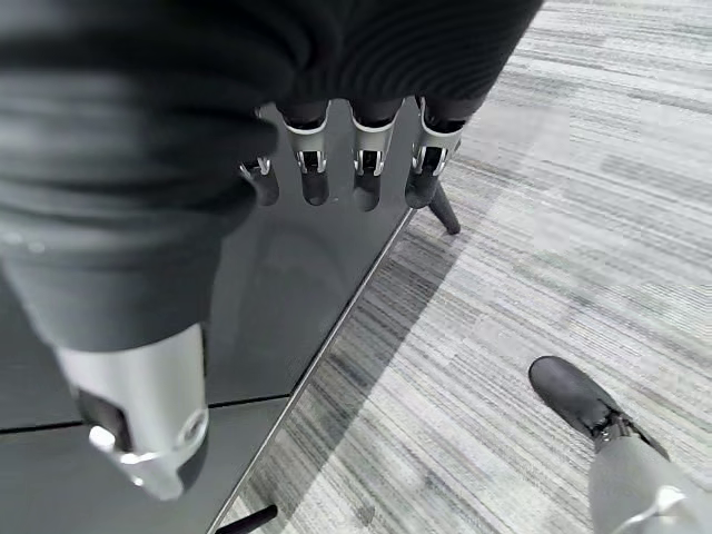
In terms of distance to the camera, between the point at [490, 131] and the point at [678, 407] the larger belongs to the point at [490, 131].
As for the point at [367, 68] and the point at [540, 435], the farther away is the point at [540, 435].
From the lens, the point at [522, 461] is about 51.2 cm away.
